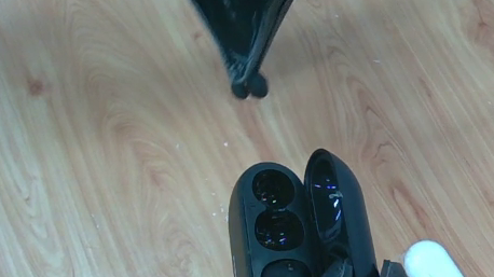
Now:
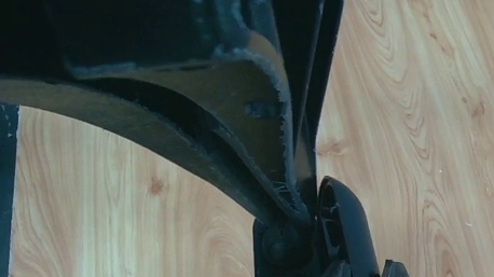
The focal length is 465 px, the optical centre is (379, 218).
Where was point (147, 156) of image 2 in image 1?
[13, 57]
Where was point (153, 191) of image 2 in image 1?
[33, 92]
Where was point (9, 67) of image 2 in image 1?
moved
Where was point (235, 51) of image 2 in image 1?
moved
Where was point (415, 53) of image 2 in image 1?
out of view
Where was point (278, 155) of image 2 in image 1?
moved
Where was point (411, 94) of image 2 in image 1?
out of view
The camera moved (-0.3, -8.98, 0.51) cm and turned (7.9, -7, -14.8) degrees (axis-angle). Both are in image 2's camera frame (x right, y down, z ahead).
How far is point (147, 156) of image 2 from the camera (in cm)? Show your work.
Match in image 1: (13, 57)
Lens distortion: too large to triangulate
Depth by eye ≈ 43.6 cm
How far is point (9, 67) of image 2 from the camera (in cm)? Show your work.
Match in image 1: it moved, so can't triangulate
Depth by eye ≈ 6.5 cm
